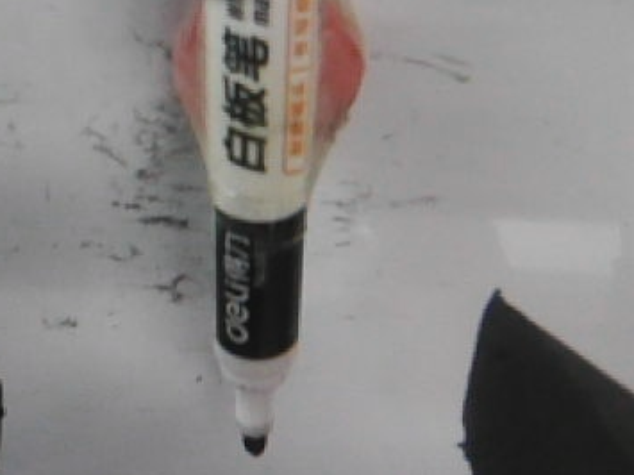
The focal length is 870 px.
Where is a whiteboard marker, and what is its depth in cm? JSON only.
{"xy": [254, 197], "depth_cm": 12.6}
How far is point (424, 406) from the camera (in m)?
0.187
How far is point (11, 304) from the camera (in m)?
0.173
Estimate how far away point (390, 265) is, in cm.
16.7
